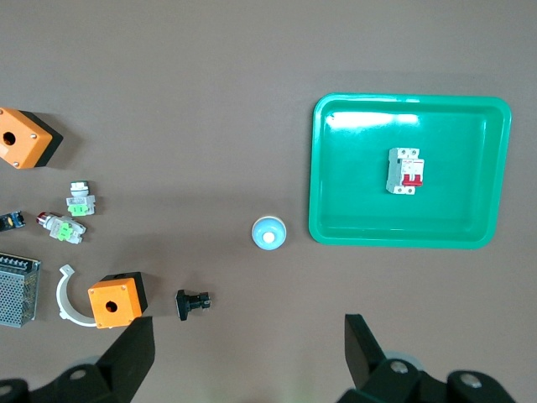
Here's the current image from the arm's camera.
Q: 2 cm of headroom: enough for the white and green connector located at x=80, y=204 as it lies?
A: No
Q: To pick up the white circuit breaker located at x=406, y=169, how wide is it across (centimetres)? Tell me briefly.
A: It measures about 5.8 cm.
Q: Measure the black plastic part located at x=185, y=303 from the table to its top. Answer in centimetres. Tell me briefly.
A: Its top is 3.6 cm up.
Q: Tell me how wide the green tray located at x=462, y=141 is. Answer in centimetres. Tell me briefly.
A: I'd put it at 33.0 cm.
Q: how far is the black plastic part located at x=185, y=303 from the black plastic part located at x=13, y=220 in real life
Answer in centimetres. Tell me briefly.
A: The distance is about 35.4 cm.
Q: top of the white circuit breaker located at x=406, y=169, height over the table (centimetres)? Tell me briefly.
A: It reaches 7.1 cm.
